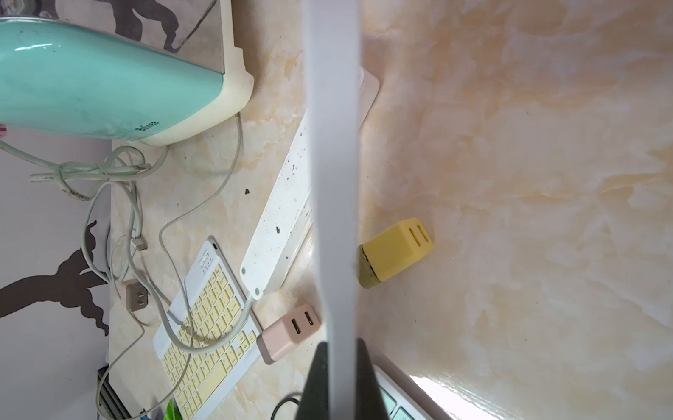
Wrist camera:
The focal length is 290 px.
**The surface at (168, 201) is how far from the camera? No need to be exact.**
17in.

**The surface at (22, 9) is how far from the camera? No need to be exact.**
7in.

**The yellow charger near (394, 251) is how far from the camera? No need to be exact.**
8in.

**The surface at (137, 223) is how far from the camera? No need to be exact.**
20in.

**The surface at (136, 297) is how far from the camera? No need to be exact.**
19in.

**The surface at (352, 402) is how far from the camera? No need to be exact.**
3in.

